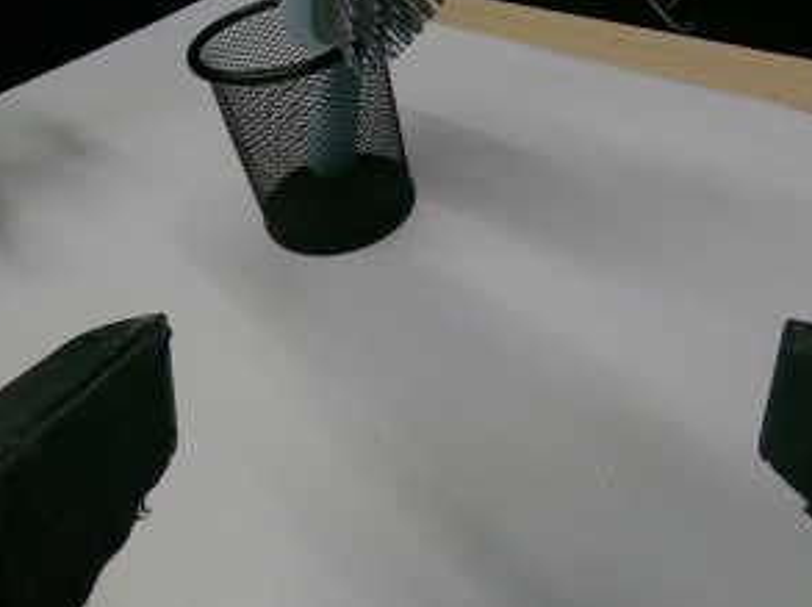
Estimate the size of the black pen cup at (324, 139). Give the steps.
Physical size ≈ 12.9 cm
Endpoints: (260, 2), (373, 243)
Size in pixels = √((373 − 260)² + (243 − 2)²) = 266 px
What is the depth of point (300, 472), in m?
0.22
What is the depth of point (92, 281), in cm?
32.3
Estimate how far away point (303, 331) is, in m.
0.27
